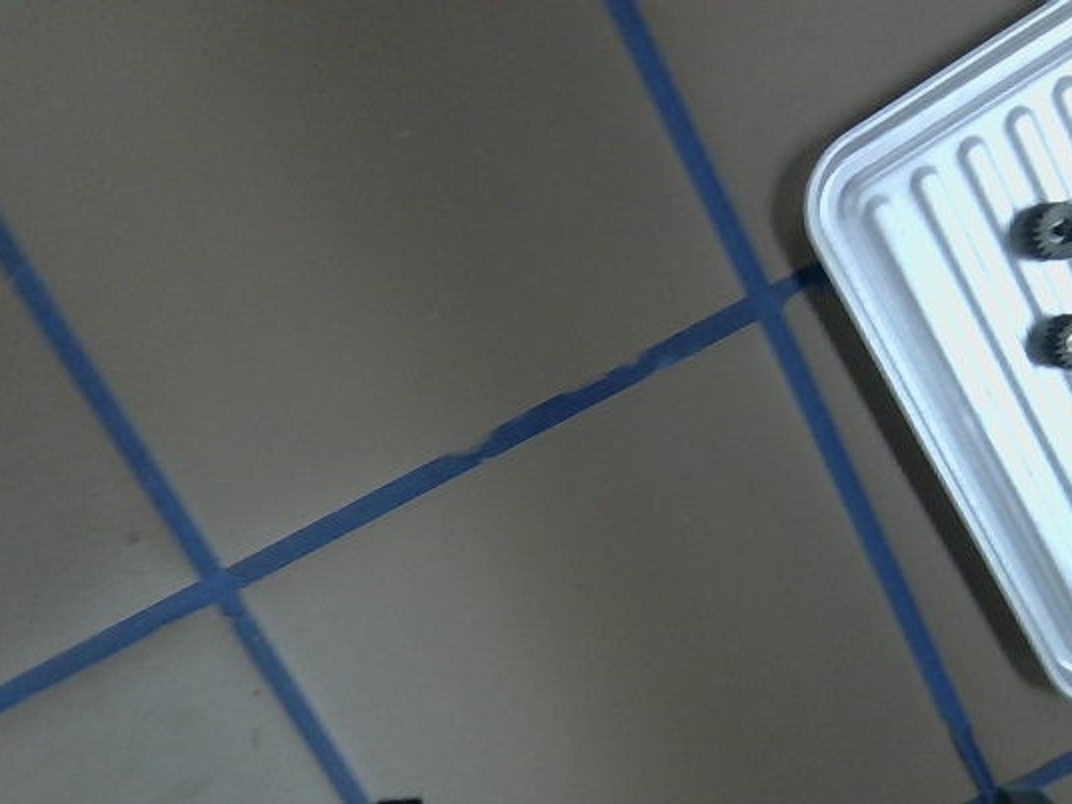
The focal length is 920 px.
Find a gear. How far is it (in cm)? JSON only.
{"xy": [1055, 229], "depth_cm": 34.9}
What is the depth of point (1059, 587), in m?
0.39
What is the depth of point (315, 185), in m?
0.34
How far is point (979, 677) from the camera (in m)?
0.39
